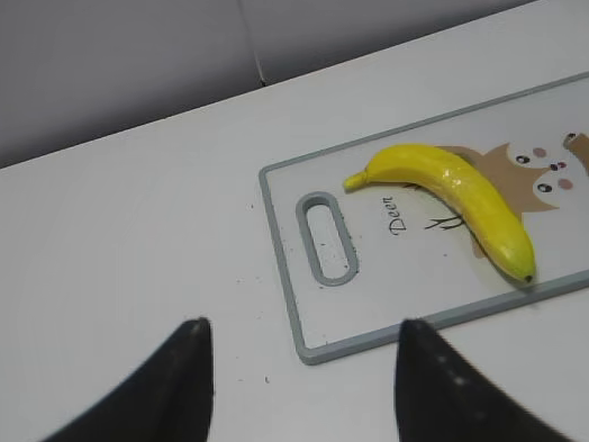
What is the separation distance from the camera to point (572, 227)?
17.43 inches

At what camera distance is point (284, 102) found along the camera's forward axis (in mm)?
644

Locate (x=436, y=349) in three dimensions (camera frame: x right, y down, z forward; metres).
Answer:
(0.026, 0.024, 0.103)

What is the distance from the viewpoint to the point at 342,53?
0.702 meters

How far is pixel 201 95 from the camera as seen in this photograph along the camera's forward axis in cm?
70.4

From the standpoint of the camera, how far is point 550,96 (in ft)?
1.802

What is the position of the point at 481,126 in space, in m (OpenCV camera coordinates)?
(0.182, -0.092, 0.541)

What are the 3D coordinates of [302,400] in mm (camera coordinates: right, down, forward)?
(6, 129, 401)

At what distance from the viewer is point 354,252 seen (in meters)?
0.471

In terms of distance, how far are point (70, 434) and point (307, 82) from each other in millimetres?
618

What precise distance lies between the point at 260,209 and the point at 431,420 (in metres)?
0.446

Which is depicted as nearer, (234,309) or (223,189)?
(234,309)

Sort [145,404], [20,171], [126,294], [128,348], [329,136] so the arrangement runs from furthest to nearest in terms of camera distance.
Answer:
[20,171] > [329,136] > [126,294] > [128,348] > [145,404]

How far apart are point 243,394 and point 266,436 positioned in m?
0.038

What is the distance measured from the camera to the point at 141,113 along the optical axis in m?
0.704

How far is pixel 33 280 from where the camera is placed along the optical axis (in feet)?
1.762

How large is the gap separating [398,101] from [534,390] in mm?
336

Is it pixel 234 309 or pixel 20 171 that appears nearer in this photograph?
pixel 234 309

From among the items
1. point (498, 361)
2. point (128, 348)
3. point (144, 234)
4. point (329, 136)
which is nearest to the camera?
point (498, 361)

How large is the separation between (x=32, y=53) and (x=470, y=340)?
550 mm

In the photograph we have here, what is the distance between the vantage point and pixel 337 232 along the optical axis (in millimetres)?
491

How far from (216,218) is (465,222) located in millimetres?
232

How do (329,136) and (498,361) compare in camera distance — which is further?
(329,136)
